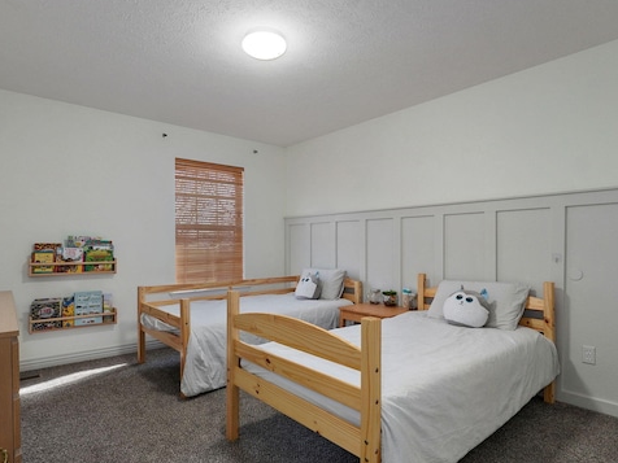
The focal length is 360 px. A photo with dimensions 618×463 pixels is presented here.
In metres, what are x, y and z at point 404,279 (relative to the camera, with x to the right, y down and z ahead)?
(0.91, 0.47, 3.53)

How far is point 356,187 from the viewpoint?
405 centimetres

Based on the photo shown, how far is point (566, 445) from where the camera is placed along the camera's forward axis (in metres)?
2.03

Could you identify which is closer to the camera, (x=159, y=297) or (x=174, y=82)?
(x=174, y=82)

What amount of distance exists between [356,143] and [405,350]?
2597mm

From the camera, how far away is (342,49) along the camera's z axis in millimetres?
2495

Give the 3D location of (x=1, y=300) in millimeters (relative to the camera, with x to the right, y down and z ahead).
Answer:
(-1917, 430, 2194)

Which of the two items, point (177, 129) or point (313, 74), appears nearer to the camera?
point (313, 74)

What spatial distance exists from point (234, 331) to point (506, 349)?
1581 millimetres

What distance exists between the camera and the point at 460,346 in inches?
83.4

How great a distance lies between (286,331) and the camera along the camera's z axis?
66.9 inches

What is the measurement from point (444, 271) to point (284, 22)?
2308mm

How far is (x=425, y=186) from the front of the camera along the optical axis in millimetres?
3427

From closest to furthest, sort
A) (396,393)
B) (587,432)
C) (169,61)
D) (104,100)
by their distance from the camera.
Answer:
(396,393) < (587,432) < (169,61) < (104,100)

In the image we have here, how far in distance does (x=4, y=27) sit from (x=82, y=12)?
583 millimetres

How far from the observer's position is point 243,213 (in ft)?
14.9

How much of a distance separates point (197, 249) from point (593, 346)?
143 inches

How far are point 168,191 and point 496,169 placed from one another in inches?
124

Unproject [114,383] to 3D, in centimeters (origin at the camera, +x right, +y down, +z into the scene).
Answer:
(-155, 121, 282)

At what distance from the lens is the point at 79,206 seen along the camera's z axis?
11.1ft

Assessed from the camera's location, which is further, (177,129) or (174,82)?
(177,129)

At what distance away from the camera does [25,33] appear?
88.9 inches

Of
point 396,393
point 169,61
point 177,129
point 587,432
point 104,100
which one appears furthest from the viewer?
point 177,129
